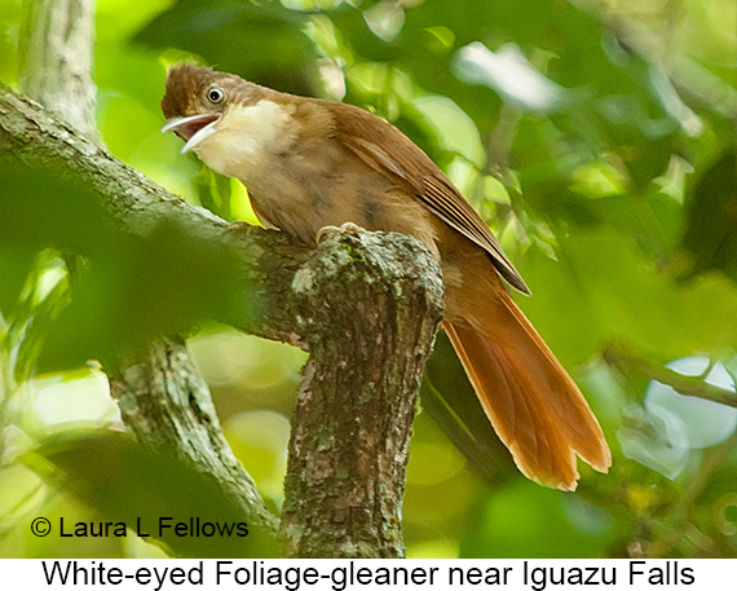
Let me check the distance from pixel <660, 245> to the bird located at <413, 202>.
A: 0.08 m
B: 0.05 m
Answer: A
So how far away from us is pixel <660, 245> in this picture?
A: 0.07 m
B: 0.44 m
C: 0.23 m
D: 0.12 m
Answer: B
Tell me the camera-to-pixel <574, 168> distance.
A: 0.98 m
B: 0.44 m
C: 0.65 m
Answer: B
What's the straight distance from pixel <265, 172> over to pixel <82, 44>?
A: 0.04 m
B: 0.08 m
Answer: B
